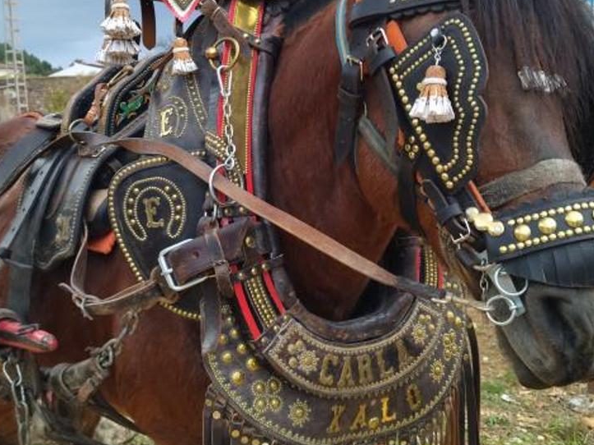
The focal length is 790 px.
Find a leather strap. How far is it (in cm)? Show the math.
Pixel: (265, 212)
Endpoints: (80, 132), (440, 297)
Size in the image = √((440 − 80)² + (297 − 132)²) = 396 px
True size ≈ 57.2 cm
Depth = focal length × true size ÷ size in the image = 790 × 57.2 ÷ 396 = 114.1 cm
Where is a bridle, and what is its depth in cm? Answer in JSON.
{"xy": [447, 142], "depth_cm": 97.8}
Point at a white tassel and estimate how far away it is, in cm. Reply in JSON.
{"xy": [119, 35], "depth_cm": 156.0}
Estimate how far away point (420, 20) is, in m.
1.037
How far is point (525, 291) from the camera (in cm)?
94.9
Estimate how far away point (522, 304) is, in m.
0.950
